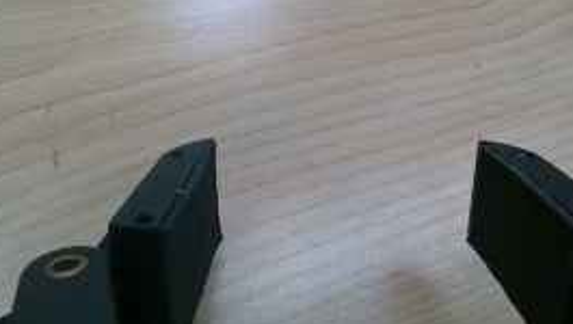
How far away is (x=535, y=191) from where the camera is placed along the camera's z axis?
7.5cm

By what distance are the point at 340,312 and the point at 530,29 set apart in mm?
135

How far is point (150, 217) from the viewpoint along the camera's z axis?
0.07 meters

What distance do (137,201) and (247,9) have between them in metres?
0.11

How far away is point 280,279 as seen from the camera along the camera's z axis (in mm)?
113

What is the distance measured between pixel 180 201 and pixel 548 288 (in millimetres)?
59

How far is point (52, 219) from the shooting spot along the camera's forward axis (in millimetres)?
115

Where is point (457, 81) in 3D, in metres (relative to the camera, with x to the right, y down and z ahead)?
(0.057, -0.027, 0.155)

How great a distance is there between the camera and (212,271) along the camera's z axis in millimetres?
112

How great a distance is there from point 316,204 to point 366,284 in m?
0.02

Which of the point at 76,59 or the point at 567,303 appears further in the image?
the point at 76,59

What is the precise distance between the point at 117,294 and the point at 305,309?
0.181 feet

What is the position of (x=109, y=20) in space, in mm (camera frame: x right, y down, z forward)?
(-57, -46, 152)

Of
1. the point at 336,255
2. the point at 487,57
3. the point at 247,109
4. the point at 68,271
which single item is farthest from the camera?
the point at 487,57

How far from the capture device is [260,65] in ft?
0.49

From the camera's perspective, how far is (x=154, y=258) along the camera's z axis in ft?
0.22

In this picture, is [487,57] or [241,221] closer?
[241,221]

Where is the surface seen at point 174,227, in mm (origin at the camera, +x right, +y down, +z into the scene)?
(-16, 10, 69)

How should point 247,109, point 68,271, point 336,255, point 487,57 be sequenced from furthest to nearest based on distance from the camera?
point 487,57 > point 247,109 > point 336,255 > point 68,271

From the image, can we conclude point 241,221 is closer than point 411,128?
Yes

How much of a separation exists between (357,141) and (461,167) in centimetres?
3.1

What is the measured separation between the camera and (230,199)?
0.402 feet

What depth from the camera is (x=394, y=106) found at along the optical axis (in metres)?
0.14
